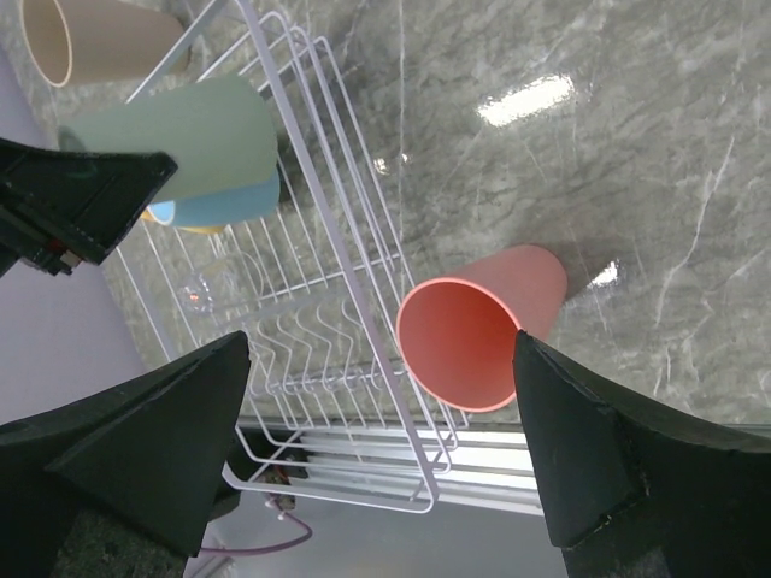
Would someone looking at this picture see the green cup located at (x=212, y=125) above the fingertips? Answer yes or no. Yes.
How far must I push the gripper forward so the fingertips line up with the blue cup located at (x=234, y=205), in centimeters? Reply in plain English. For the fingertips to be even with the blue cup located at (x=234, y=205), the arm must advance 25.2 centimeters.
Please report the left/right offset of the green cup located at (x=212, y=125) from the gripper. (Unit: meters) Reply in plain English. The side offset from the fingertips to the green cup located at (x=212, y=125) works out to 0.123 meters left.
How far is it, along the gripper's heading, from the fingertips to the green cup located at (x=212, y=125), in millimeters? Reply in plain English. The along-axis distance from the fingertips to the green cup located at (x=212, y=125) works out to 213 millimeters.
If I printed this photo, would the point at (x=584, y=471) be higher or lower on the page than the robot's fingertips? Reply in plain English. The point at (x=584, y=471) is lower in the photo.
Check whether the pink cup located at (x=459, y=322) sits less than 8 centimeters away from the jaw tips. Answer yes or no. No
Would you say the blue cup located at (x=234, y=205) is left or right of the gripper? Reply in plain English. The blue cup located at (x=234, y=205) is positioned to the gripper's left.
